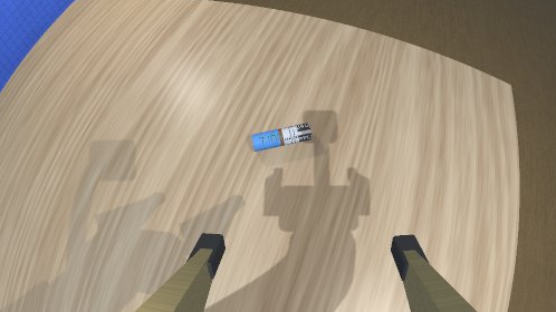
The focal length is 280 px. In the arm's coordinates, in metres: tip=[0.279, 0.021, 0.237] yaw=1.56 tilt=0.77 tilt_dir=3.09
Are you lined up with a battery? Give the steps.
Battery: at (281, 137)
Where the gripper would land if lowered straight down: (300, 267)
Gap right in the image ≈ -0.025 m
Gap up in the image ≈ 0.145 m
Image right, in the arm's axes = (cos(yaw), sin(yaw)) = (cos(1.56), sin(1.56)) = (0.011, 1.000)
Image up, in the arm's axes = (-sin(yaw), cos(yaw)) = (-1.000, 0.011)
Move = gap right × image right + gap up × image up = -0.025 × (0.011, 1.000) + 0.145 × (-1.000, 0.011) = (-0.145, -0.023) m
New position = tip + move = (0.279, 0.021) + (-0.145, -0.023) = (0.134, -0.002) m
Distance to move = √((-0.145)² + (-0.023)²) = 0.147 m
Lined up (within 0.02 m)? 0.147 ≥ 0.02, so no
